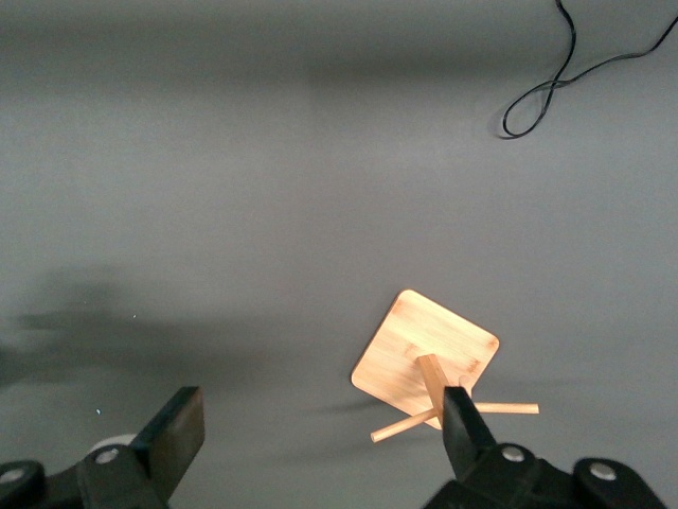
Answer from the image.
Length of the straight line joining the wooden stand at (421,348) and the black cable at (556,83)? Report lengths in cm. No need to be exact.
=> 40 cm
